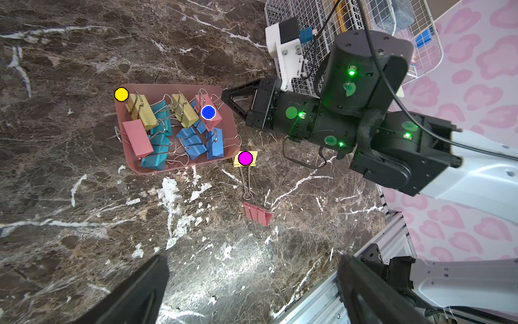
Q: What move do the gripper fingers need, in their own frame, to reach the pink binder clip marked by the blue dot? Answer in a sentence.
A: The move that takes the tool tip to the pink binder clip marked by the blue dot, in its own frame, is 3.1 inches to the left, 0.6 inches up and 10.2 inches forward.
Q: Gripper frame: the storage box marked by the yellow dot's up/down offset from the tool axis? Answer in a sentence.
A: According to the wrist camera, the storage box marked by the yellow dot sits relative to the claw's center line at 1.9 inches up.
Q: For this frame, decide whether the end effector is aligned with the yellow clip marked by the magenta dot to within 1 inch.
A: No
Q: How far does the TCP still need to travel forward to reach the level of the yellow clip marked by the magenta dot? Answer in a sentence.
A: Counting only the direction the gripper points, the yellow clip marked by the magenta dot is ahead of the jaw tips by 10.8 inches.
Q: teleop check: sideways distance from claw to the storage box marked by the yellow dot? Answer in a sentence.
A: Measured left/right from the fingertips, the storage box marked by the yellow dot sits 8.0 inches to the left.
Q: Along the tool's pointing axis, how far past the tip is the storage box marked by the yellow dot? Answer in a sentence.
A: In the pointing direction, the distance still to close between the jaws and the storage box marked by the yellow dot is 9.1 inches.
